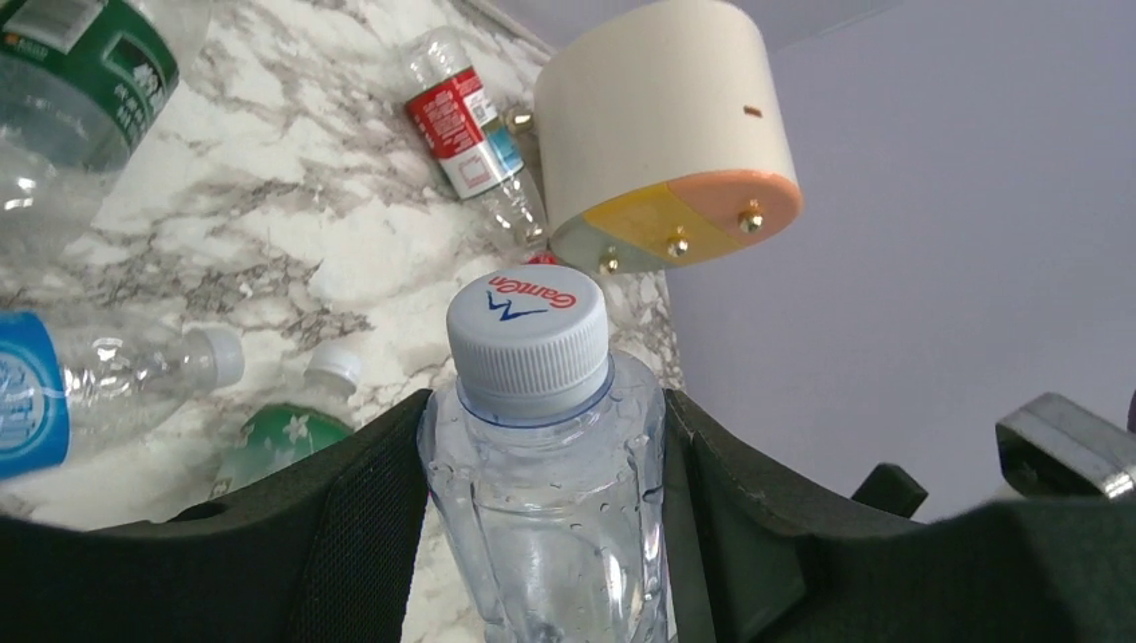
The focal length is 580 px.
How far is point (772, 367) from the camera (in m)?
0.847
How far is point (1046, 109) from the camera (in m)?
0.680
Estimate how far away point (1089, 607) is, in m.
0.030
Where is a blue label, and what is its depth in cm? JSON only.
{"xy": [34, 395], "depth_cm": 20.8}
